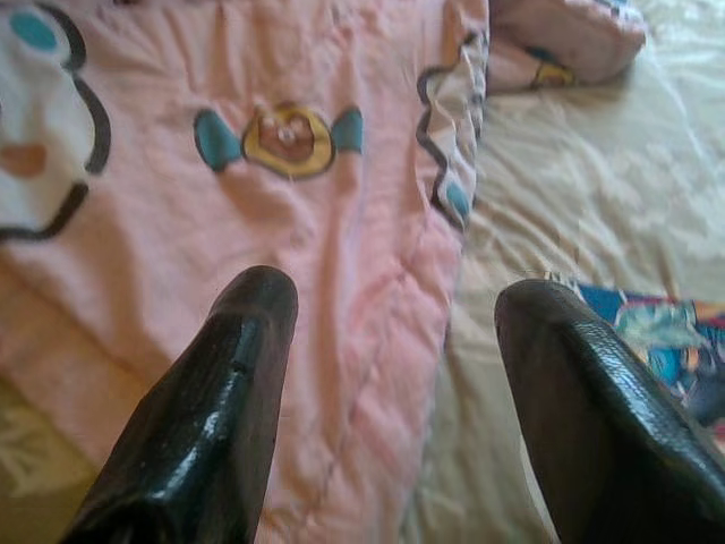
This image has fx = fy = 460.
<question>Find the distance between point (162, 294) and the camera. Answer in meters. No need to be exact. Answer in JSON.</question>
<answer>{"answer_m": 0.27}</answer>
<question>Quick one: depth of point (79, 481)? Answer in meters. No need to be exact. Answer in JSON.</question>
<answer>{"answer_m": 0.25}</answer>
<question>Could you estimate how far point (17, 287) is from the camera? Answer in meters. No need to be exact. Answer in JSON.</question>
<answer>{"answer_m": 0.26}</answer>
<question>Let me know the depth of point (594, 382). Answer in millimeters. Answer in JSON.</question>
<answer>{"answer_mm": 63}</answer>
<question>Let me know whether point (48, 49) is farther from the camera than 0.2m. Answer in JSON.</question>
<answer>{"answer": true}</answer>
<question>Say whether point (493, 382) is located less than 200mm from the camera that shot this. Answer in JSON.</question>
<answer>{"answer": false}</answer>
